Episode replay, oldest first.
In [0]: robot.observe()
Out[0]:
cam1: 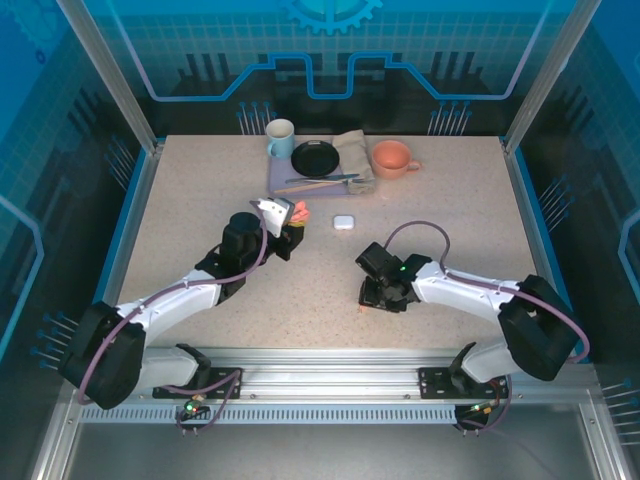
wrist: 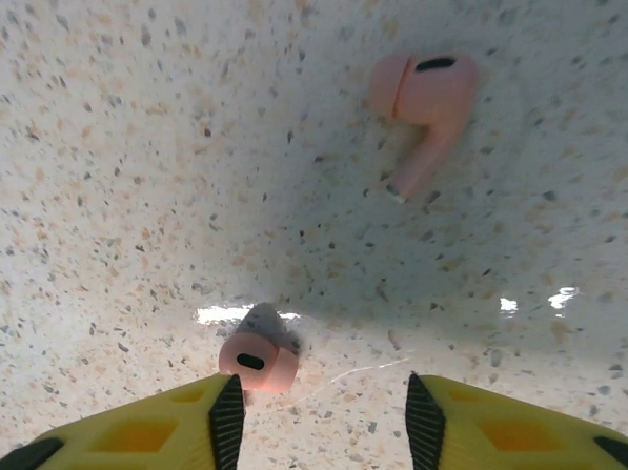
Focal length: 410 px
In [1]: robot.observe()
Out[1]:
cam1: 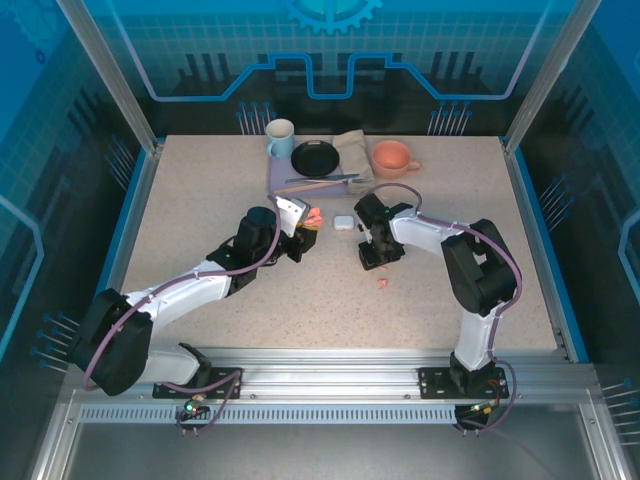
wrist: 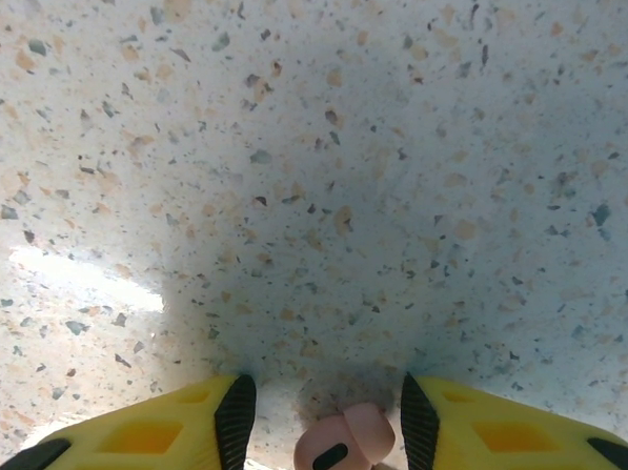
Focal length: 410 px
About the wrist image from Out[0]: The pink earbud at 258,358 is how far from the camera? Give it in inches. 4 inches
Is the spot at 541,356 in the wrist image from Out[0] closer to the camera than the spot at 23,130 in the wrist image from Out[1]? no
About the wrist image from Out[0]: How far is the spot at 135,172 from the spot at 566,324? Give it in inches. 5 inches
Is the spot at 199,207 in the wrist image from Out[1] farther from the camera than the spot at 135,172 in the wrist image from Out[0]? no
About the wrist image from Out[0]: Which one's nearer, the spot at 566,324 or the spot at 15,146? the spot at 566,324
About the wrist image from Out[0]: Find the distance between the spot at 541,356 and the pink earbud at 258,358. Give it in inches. 3 inches
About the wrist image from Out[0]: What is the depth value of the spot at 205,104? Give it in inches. 4 inches
